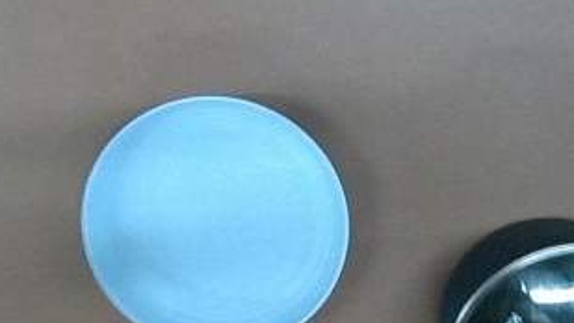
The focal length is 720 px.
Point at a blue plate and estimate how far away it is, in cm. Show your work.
Position in the image: (214, 216)
Edge pixels: (82, 224), (348, 224)
Span in pixels = 348 - 82 = 266 px
True span ≈ 20.0 cm
Depth = focal length · true span / span in pixels = 720 · 20.0 / 266 = 54.1 cm
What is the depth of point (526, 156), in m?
0.511
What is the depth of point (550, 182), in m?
0.512
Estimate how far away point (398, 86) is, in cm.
51.6
